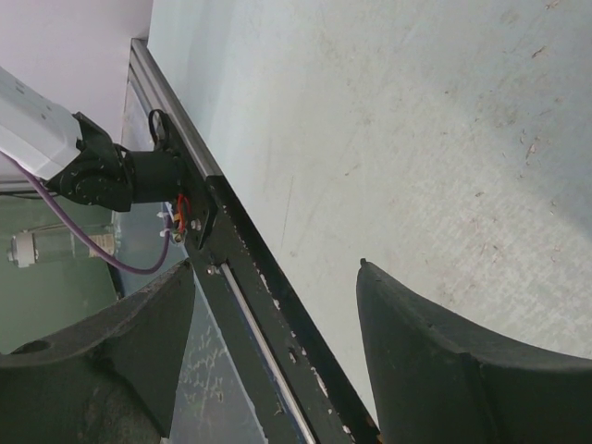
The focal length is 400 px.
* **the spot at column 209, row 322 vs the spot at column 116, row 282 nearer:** The spot at column 209, row 322.
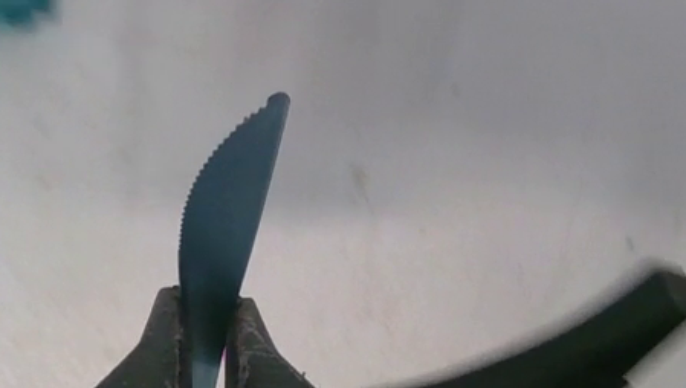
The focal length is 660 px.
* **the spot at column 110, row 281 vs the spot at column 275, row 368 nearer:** The spot at column 275, row 368.
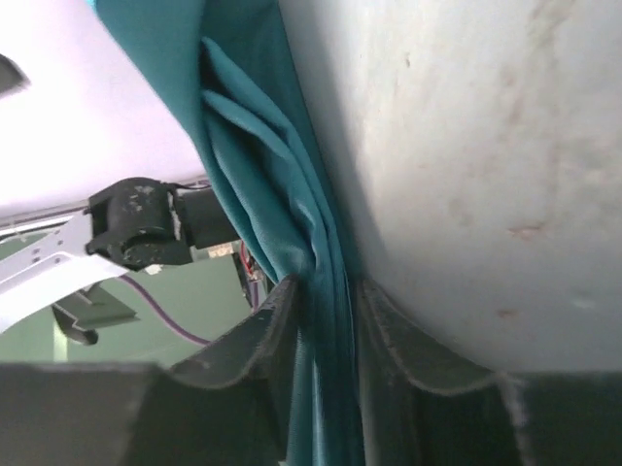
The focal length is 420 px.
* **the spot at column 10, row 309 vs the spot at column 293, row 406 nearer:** The spot at column 293, row 406.
